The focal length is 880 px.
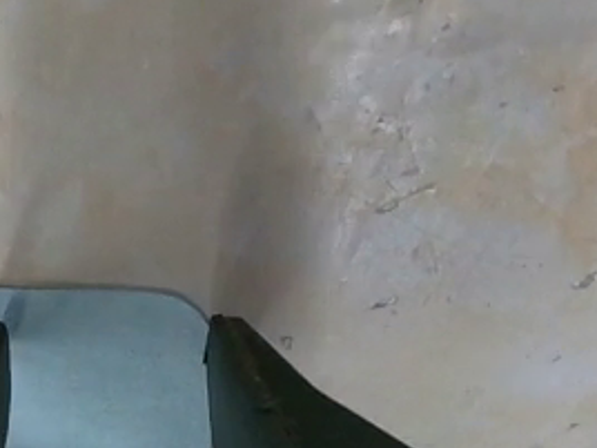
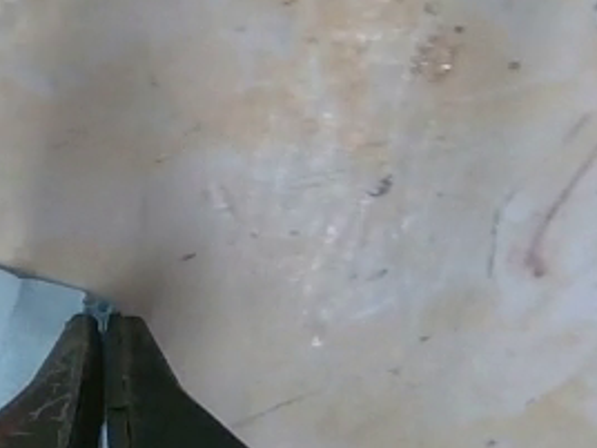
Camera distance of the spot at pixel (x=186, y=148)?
That's 14.1 cm.

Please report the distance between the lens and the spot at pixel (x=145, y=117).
The depth is 13.9 cm.

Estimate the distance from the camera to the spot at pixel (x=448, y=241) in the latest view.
Roughly 15.4 cm.

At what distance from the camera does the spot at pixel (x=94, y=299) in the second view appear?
Around 14.6 cm.

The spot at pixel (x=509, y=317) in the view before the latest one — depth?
That's 15.7 cm.

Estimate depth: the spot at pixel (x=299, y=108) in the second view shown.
The camera is 14.2 cm from the spot at pixel (x=299, y=108) in the second view shown.

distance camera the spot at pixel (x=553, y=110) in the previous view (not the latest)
Estimated at 14.4 cm.

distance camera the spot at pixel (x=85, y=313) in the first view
14.7 cm from the camera.

